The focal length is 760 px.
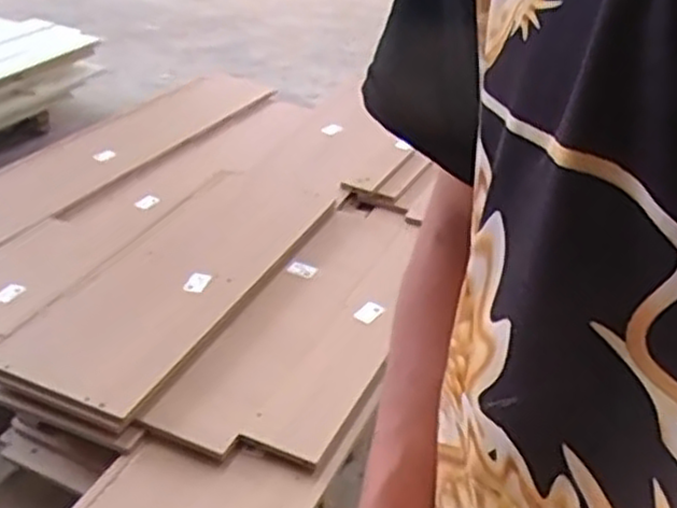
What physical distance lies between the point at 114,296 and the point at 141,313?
84mm

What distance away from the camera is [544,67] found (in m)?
0.253

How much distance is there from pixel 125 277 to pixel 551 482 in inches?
55.25

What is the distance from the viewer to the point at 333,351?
4.725 ft

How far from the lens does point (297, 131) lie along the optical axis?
2065 mm

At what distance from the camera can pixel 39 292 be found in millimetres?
1597

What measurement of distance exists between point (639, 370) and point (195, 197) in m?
1.660

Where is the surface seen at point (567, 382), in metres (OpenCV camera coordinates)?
(0.077, 0.043, 0.253)

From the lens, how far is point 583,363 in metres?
0.248

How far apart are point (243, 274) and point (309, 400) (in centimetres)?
36.6

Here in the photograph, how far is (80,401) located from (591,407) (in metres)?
1.190

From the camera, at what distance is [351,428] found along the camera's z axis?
1.316 metres

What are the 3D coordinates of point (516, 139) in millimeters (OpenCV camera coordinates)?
(62, -40, 263)

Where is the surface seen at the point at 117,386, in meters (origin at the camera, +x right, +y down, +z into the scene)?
(-0.385, 0.233, 1.351)

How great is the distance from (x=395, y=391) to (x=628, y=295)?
23.8 centimetres

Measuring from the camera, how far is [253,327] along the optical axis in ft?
4.863

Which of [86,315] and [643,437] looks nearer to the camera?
[643,437]

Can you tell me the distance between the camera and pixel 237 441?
1285 millimetres

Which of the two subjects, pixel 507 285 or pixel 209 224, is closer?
pixel 507 285

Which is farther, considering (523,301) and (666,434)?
(523,301)

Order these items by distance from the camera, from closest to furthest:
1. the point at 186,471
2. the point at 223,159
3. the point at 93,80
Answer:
the point at 186,471 → the point at 223,159 → the point at 93,80

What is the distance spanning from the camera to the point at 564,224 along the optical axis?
238 millimetres

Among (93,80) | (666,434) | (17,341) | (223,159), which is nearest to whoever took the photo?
(666,434)
